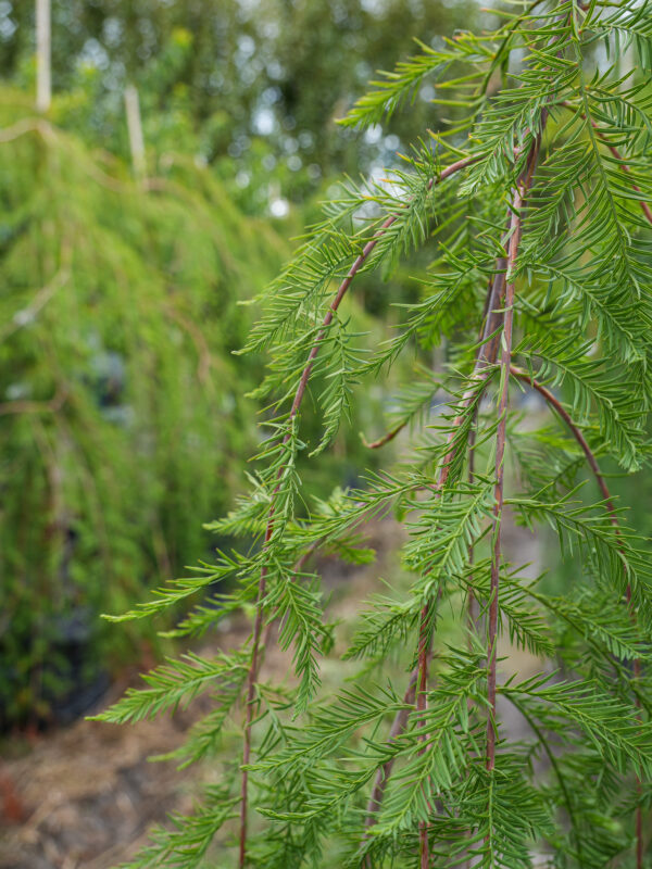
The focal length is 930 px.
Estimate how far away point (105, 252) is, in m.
1.652
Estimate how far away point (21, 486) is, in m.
1.557
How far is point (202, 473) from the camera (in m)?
1.782
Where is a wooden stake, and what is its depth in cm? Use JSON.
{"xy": [135, 130], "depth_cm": 271.4}
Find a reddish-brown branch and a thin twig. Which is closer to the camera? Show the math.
Reddish-brown branch: at (502, 419), depth: about 47.7 cm
Thin twig: at (614, 521), depth: about 56.0 cm
Compare the depths: 47.7 < 56.0
Closer: reddish-brown branch
